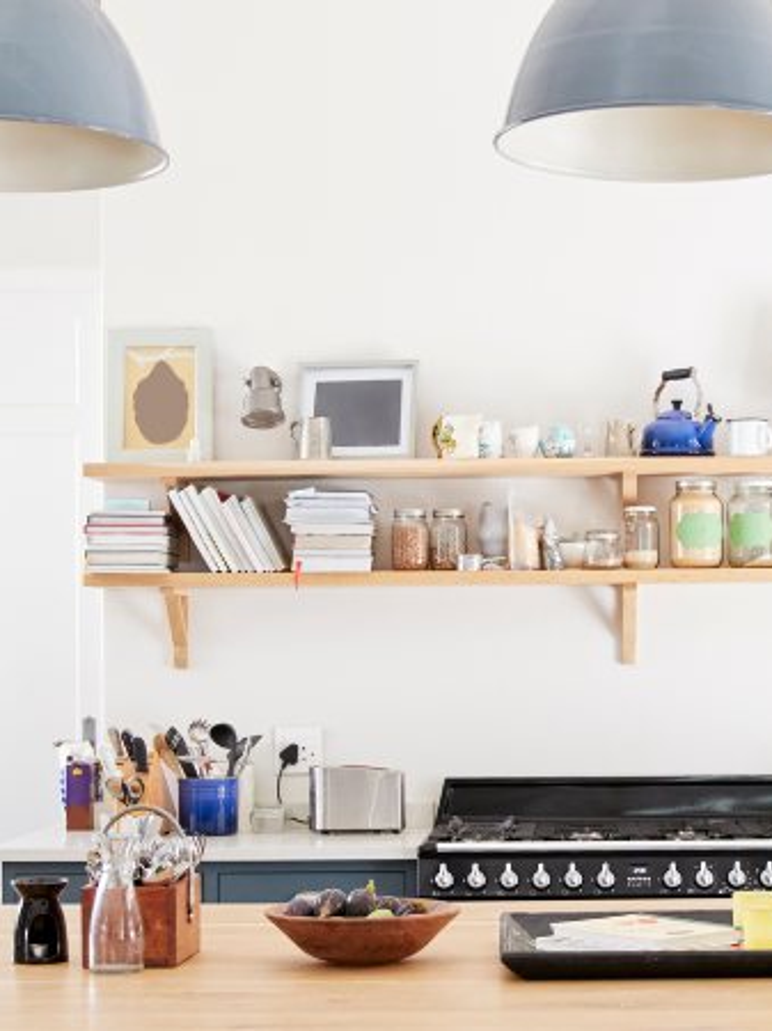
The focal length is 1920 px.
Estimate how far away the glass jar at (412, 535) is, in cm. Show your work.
Edge pixels: (410, 507), (410, 570)
Actual size: about 17.0 cm
Apparent size = 570 - 507 = 63 px
Depth = focal length * actual size / apparent size = 1920 * 17.0 / 63 = 518.1 cm
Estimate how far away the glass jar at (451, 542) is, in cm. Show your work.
Edge pixels: (449, 508), (448, 570)
Actual size: about 16.9 cm
Apparent size = sqrt((449 - 448)^2 + (570 - 508)^2) = 62 px
Depth = focal length * actual size / apparent size = 1920 * 16.9 / 62 = 523.4 cm
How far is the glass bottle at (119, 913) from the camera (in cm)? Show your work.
Edge pixels: (115, 837), (115, 973)
Actual size: about 19.4 cm
Apparent size = 973 - 837 = 136 px
Depth = focal length * actual size / apparent size = 1920 * 19.4 / 136 = 273.9 cm
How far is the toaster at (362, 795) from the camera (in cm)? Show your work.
Edge pixels: (309, 799), (405, 799)
Actual size: about 25.2 cm
Apparent size = 405 - 309 = 96 px
Depth = focal length * actual size / apparent size = 1920 * 25.2 / 96 = 504.0 cm
